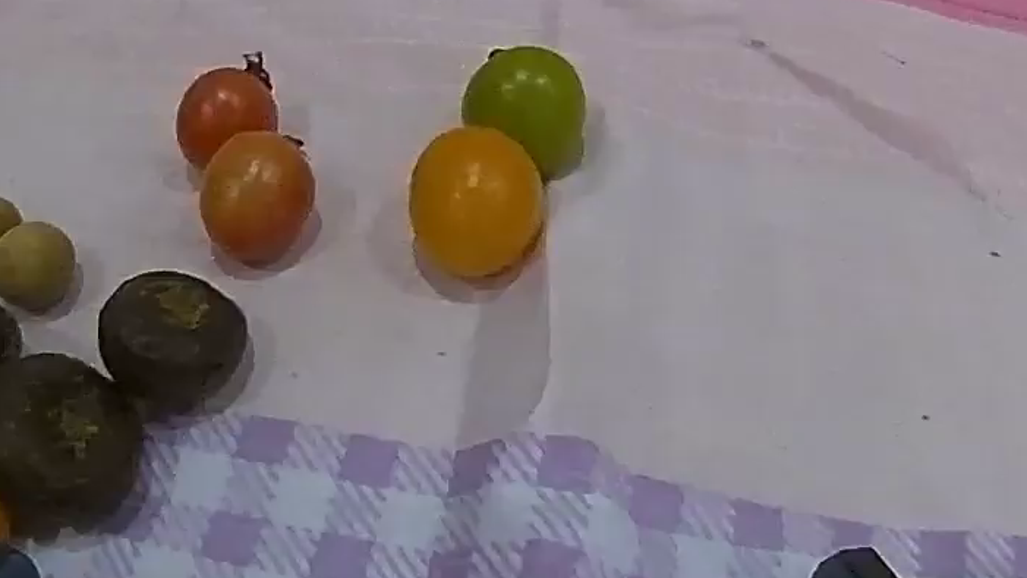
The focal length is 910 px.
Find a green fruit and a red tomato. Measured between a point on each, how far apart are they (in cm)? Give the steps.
Green fruit: pixel (528, 91), depth ≈ 24.4 cm
Red tomato: pixel (258, 178), depth ≈ 23.2 cm
Gap across the image ≈ 7.6 cm
Depth gap = 24.4 - 23.2 = 1.2 cm
Distance = sqrt(gap across the image^2 + depth gap^2) = sqrt(7.6^2 + 1.2^2) = 7.7 cm
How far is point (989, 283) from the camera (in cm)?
23.6
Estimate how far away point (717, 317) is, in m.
0.232
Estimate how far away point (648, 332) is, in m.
0.229
